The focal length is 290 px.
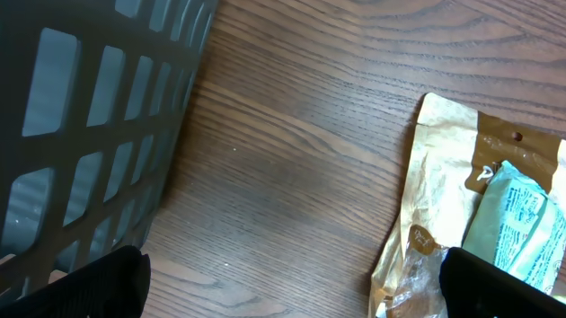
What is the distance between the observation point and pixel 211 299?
27.0cm

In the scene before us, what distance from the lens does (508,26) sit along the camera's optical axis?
215 mm

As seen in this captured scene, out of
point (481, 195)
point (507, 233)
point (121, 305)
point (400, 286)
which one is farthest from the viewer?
point (400, 286)

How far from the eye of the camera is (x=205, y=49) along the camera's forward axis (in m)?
0.231

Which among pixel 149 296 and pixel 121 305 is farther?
pixel 149 296

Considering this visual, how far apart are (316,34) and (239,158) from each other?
0.379ft

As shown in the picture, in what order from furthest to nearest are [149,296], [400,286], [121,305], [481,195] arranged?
[149,296], [400,286], [481,195], [121,305]

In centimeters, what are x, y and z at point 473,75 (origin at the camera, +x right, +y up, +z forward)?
(14.7, 6.4, 22.3)

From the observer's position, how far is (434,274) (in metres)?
0.233

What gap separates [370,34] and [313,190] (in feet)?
0.429

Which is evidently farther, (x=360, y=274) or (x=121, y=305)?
(x=360, y=274)

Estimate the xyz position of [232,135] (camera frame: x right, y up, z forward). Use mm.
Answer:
(-42, 19, 241)

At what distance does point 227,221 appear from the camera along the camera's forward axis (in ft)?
0.837

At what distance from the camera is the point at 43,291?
63 millimetres

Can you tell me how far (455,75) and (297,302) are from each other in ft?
0.765

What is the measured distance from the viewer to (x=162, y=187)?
0.787 ft

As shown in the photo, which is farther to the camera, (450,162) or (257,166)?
(257,166)

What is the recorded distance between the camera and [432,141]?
21.8 cm

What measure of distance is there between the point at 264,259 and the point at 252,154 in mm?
95

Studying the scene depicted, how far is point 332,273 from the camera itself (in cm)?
25.8

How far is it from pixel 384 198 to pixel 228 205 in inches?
5.20

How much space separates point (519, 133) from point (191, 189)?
268 millimetres

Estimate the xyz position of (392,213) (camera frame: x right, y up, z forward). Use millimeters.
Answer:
(92, -46, 245)
